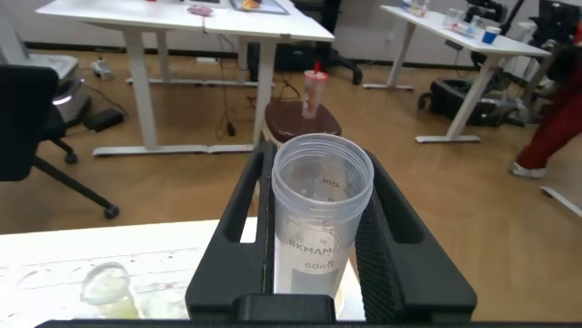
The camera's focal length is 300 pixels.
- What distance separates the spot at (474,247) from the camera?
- The distance between the lens and the spot at (474,247) is 142.1 cm.
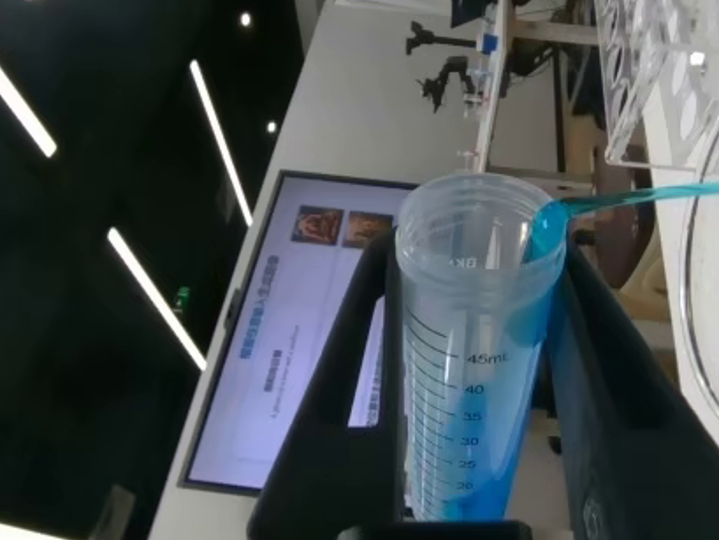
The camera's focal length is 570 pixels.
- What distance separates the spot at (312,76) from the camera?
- The distance between the lens and the spot at (312,76) is 446.7 cm.
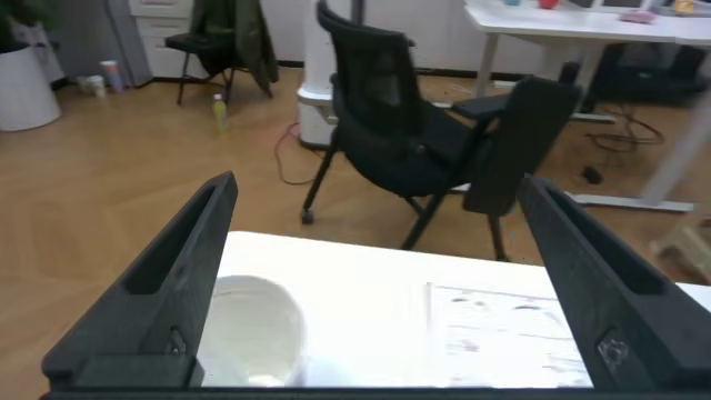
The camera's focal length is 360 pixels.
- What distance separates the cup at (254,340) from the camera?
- The distance between the lens and the cup at (254,340) is 19.0 cm.
